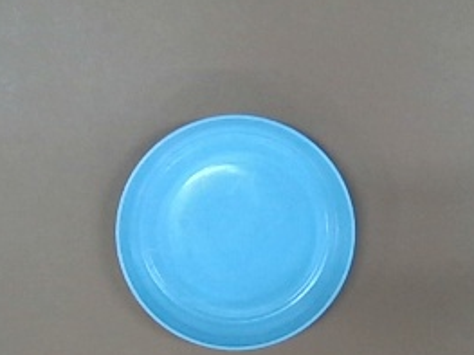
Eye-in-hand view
The blue plate seen at (235, 217) measures 19.9 cm across.
The blue plate seen at (235, 217) has a depth from the camera of 60.3 cm.
